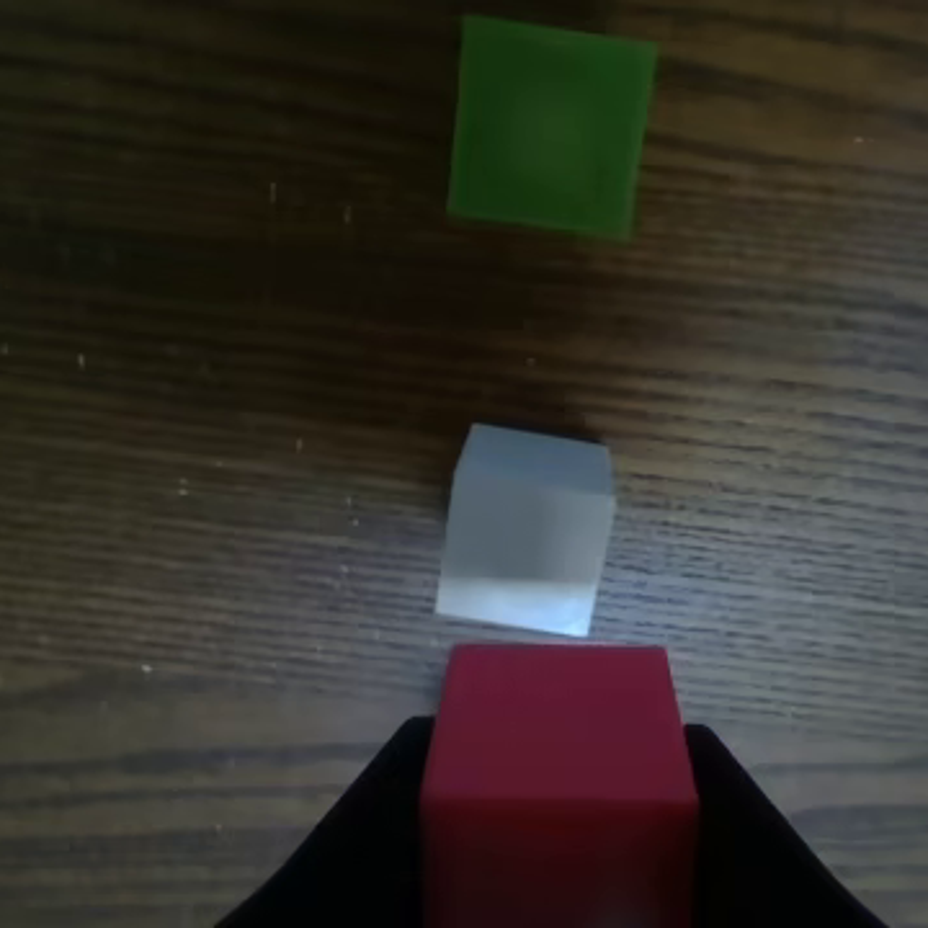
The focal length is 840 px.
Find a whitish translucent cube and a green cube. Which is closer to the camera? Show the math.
Whitish translucent cube: pixel (524, 527), depth ≈ 13.9 cm
Green cube: pixel (552, 127), depth ≈ 11.4 cm
Depths: 11.4 < 13.9
Closer: green cube
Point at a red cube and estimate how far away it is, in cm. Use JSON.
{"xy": [558, 735], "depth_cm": 8.3}
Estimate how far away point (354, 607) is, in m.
0.166
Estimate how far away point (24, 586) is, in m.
0.165
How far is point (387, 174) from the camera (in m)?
0.141
